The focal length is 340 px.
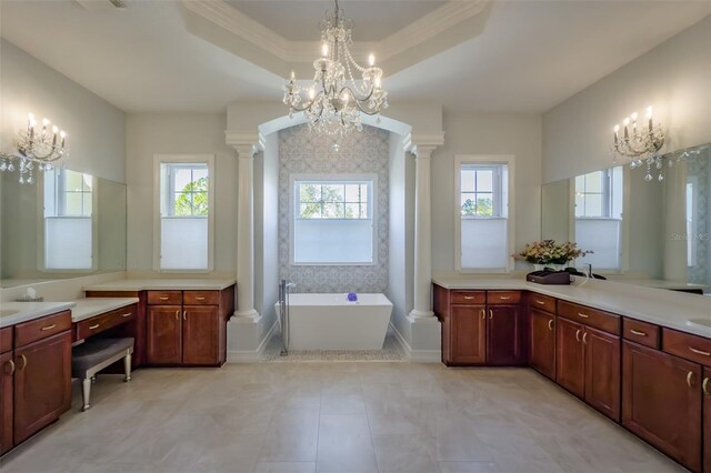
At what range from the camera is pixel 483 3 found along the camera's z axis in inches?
99.0

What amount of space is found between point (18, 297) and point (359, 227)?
3.84 m

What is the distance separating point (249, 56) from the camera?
9.73 ft

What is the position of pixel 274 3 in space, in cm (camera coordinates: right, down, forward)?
(-62, -180, 262)

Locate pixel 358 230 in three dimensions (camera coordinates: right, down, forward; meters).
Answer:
(0.04, -0.10, 5.31)

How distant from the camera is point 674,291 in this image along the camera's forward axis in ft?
8.59

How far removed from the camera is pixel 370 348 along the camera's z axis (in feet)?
13.5

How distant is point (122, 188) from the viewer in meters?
4.04

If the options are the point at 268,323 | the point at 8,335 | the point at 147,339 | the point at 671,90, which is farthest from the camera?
the point at 268,323

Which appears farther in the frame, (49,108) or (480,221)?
(480,221)

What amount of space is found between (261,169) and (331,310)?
190cm

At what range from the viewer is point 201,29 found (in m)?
2.65

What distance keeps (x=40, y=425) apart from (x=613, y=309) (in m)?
4.11

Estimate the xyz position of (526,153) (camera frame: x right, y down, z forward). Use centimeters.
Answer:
(210, -102, 417)

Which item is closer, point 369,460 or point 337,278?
point 369,460

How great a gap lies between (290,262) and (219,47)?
3.15m

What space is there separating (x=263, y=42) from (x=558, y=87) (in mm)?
2933

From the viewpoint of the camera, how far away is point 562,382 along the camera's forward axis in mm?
3057

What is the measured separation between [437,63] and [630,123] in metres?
1.77

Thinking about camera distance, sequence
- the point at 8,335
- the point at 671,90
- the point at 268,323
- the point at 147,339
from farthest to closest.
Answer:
the point at 268,323, the point at 147,339, the point at 671,90, the point at 8,335

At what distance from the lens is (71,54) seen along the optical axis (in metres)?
2.87

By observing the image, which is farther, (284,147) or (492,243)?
(284,147)

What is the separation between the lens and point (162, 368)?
3.58 metres
